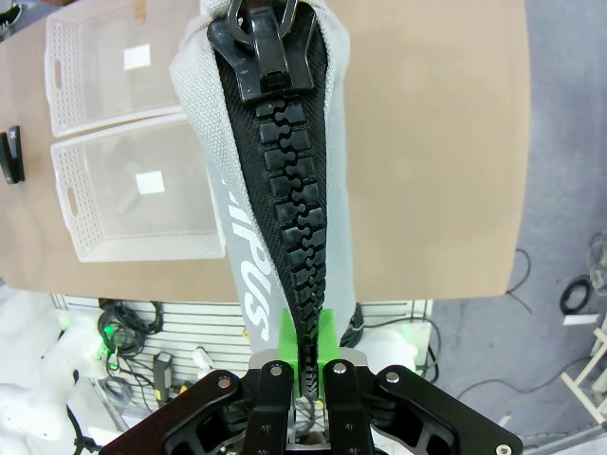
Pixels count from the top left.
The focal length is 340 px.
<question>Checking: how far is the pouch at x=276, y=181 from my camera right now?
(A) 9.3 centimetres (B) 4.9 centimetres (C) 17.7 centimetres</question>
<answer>A</answer>
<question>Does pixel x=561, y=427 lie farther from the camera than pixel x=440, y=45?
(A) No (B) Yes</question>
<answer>B</answer>
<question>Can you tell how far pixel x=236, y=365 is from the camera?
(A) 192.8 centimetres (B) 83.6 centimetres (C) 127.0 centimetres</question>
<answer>B</answer>
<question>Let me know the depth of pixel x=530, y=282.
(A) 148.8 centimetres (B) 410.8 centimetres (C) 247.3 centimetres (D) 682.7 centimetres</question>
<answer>A</answer>
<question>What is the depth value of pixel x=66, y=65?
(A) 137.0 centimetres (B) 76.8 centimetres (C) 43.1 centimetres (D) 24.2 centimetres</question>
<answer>C</answer>
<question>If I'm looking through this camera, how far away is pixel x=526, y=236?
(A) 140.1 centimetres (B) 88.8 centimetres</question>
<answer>A</answer>
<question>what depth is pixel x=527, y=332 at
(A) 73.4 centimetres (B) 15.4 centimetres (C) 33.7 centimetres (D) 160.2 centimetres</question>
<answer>D</answer>
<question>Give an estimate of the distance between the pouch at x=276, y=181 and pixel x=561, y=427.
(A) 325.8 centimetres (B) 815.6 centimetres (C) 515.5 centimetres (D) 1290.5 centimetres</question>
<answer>A</answer>
